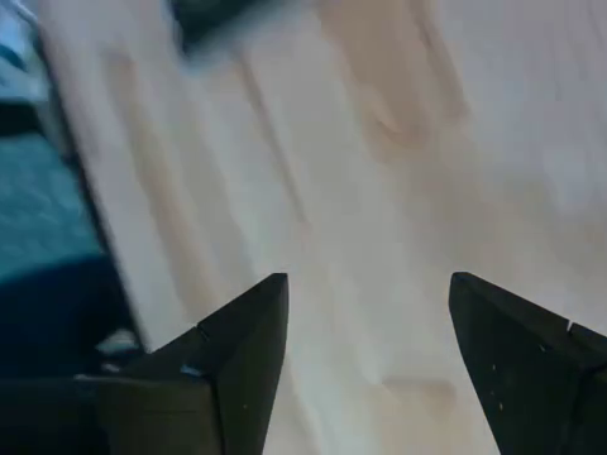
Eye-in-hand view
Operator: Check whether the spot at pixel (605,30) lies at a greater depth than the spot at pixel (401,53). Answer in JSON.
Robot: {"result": false}
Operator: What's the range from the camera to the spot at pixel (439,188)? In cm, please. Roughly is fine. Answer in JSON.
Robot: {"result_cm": 15}
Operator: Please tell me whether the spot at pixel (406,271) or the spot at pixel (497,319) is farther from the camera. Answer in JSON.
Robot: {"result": "spot at pixel (406,271)"}
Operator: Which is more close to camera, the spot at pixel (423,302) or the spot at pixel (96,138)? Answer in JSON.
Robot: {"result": "spot at pixel (423,302)"}
